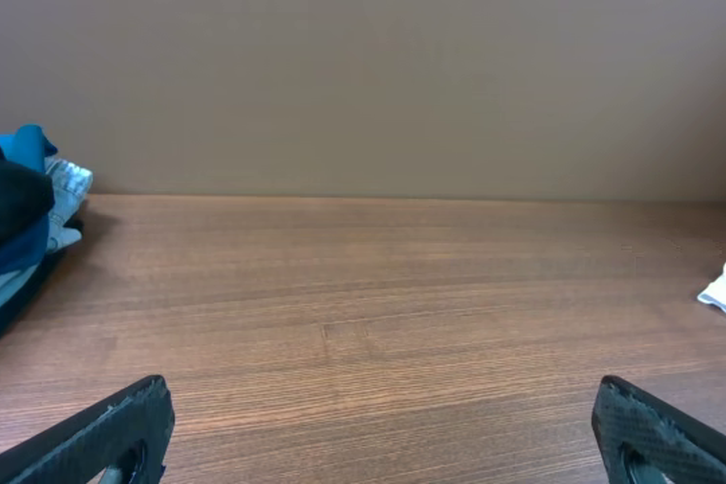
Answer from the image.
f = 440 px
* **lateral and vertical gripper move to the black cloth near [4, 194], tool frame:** 28.8cm to the left, 3.8cm down.
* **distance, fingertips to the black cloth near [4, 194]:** 37.4cm.
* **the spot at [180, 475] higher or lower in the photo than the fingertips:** Lower.
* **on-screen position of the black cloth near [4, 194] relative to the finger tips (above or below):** Above.
